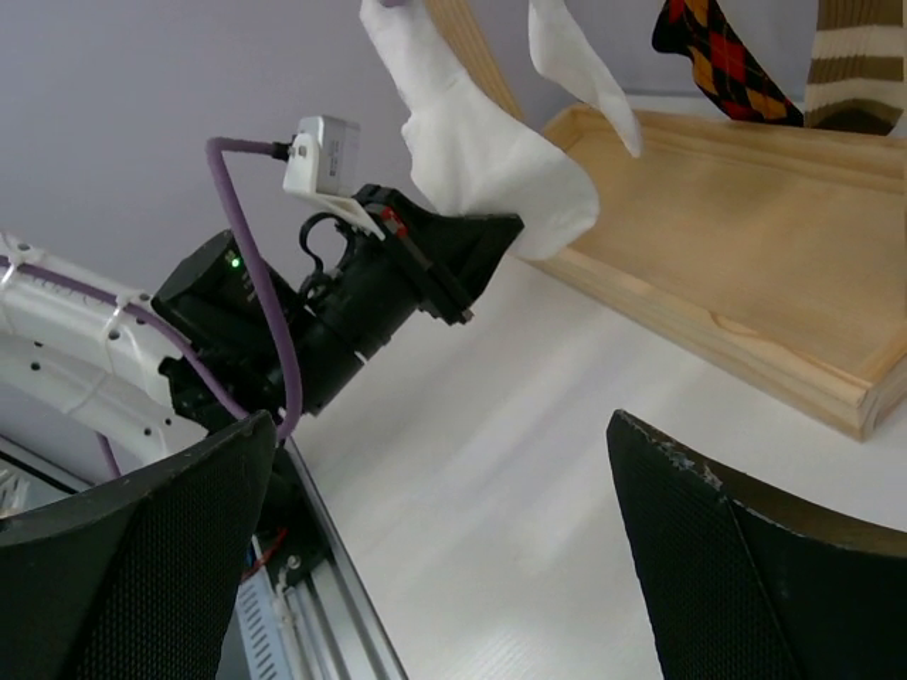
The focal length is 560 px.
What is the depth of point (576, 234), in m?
0.415
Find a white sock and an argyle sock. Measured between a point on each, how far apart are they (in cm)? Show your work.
White sock: pixel (479, 162), depth ≈ 38.3 cm
Argyle sock: pixel (695, 29), depth ≈ 53.8 cm
Offset across the image ≈ 28.5 cm
Depth offset = 53.8 - 38.3 = 15.5 cm
Total distance = sqrt(offset across the image^2 + depth offset^2) = sqrt(28.5^2 + 15.5^2) = 32.4 cm
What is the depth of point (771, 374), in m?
0.405
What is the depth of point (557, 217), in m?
0.406
